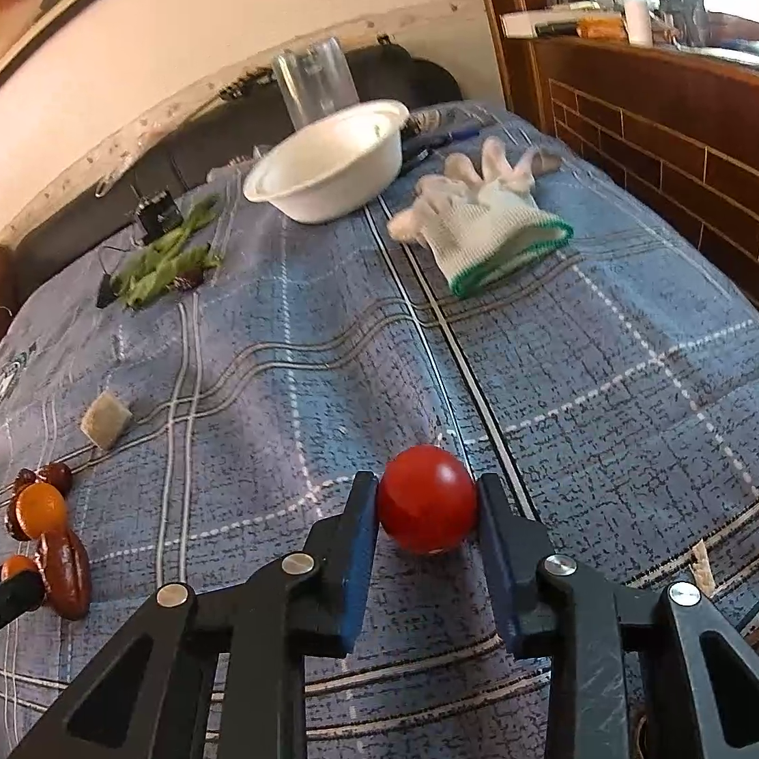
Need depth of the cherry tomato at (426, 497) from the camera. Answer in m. 0.102
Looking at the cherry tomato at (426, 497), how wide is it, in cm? 2.8
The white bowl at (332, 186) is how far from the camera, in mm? 279
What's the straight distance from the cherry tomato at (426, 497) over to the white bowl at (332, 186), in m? 0.252
